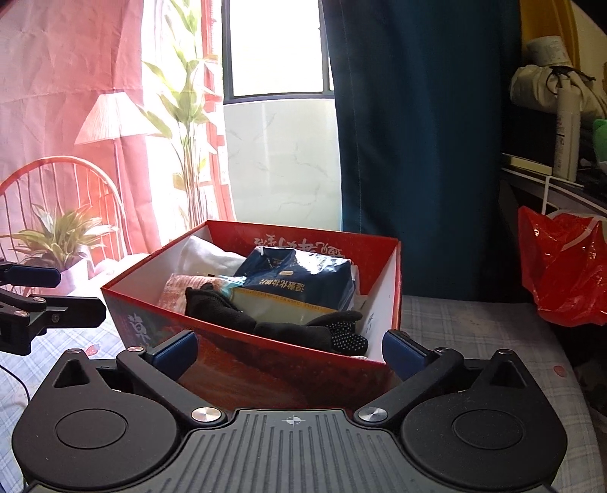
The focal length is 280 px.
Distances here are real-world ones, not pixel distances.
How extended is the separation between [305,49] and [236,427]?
2.29m

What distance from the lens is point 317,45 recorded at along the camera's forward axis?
5.356ft

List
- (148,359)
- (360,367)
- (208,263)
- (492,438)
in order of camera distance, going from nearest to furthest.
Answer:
(492,438), (148,359), (360,367), (208,263)

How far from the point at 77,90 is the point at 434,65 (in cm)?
70.2

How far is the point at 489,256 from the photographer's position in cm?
39.9

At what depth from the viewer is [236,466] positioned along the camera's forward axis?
0.04m

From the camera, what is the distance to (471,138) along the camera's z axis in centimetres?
31.7

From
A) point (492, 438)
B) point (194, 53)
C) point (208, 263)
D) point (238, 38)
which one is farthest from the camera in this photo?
point (238, 38)

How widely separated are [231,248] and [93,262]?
15.94 inches

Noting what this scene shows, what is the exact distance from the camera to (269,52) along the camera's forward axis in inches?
65.83

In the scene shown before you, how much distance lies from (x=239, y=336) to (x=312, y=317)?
0.10 metres

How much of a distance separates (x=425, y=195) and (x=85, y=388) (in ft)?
1.53

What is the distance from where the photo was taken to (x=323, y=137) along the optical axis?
1859mm

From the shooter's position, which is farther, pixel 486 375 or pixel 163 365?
pixel 163 365

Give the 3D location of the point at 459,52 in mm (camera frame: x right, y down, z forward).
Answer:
(239, -299, 257)

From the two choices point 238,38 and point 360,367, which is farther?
point 238,38

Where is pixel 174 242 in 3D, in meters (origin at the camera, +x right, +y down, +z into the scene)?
(-0.168, -0.034, 0.388)

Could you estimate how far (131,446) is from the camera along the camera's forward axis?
4.1 centimetres

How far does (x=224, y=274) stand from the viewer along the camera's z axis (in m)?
0.36

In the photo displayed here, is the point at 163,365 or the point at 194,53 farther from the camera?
the point at 194,53

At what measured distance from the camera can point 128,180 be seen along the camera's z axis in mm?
635

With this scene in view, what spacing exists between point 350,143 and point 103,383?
0.45 meters

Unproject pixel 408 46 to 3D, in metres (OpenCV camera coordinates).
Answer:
(0.175, -0.324, 0.299)
